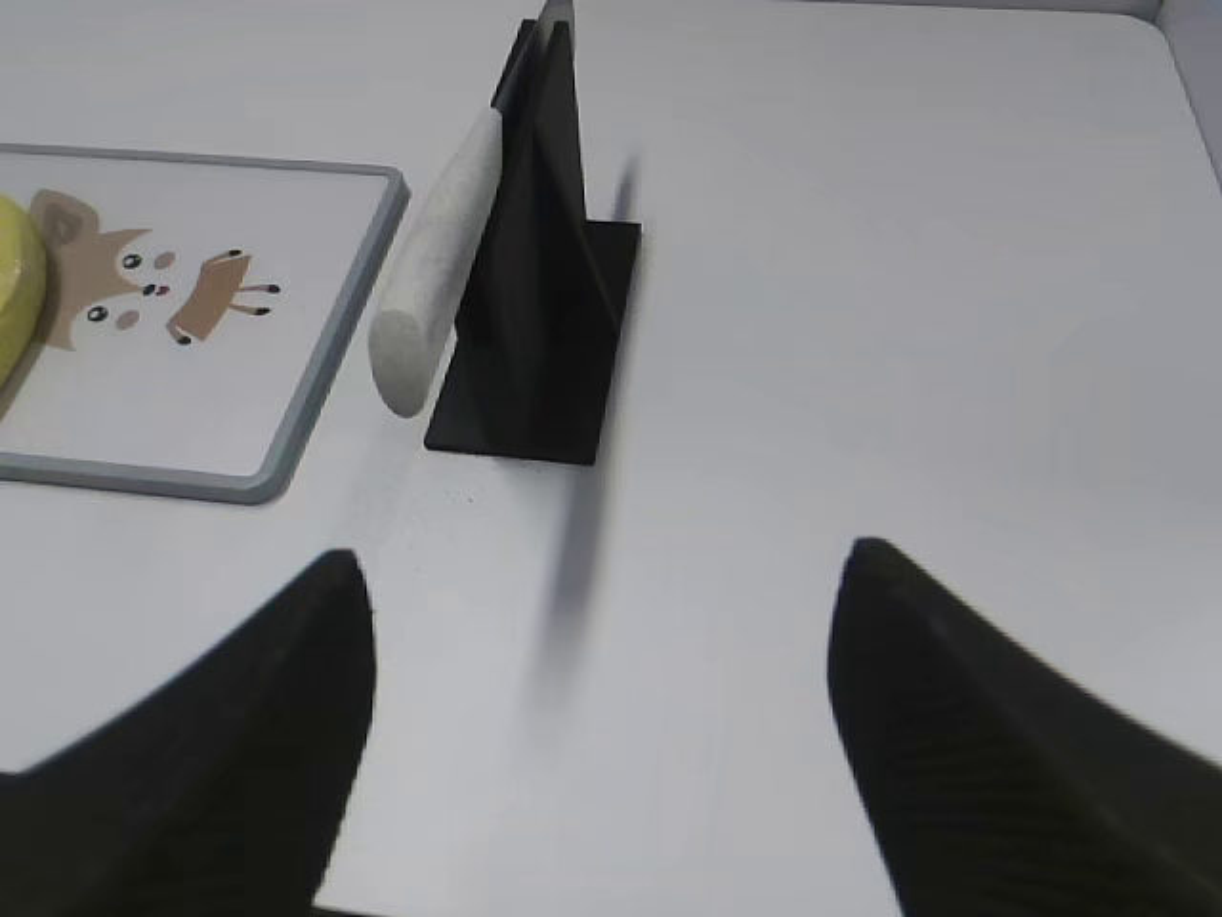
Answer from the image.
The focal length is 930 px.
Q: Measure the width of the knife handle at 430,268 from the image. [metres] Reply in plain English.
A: To grasp the knife handle at 430,268, the gripper must open about 0.024 m.
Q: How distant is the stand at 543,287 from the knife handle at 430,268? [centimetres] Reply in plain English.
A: Going straight from the knife handle at 430,268 to the stand at 543,287 covers 13.4 cm.
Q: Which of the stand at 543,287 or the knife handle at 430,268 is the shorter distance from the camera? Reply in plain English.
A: Weighing the stand at 543,287 against the knife handle at 430,268 for camera distance, the nearer is the knife handle.
